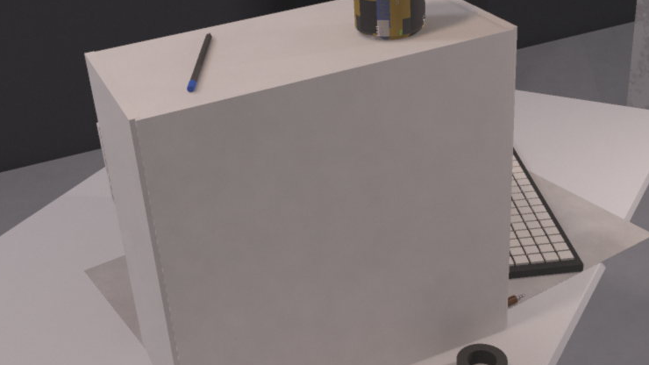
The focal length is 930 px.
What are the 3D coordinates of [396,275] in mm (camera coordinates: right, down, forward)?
(76, 97, 976)

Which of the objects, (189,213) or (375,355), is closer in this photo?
(189,213)

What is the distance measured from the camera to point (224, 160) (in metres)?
0.830

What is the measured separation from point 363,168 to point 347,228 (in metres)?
0.065

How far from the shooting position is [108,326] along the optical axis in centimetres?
113.8

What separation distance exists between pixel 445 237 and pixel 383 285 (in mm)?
83

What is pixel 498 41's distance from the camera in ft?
2.959

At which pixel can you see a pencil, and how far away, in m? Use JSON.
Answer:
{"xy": [199, 63], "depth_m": 0.863}

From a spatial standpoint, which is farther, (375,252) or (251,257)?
(375,252)

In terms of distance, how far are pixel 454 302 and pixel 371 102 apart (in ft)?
0.917

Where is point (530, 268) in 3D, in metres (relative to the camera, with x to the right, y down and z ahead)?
(0.256, 0.106, 1.163)

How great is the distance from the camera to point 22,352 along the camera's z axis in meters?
1.105

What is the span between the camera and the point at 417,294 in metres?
1.000

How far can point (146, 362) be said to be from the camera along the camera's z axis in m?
1.074

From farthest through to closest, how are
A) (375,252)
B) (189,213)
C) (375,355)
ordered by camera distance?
(375,355) > (375,252) > (189,213)

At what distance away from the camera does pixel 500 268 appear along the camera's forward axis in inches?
40.79

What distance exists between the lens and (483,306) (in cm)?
105.1

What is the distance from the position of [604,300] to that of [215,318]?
1888 millimetres
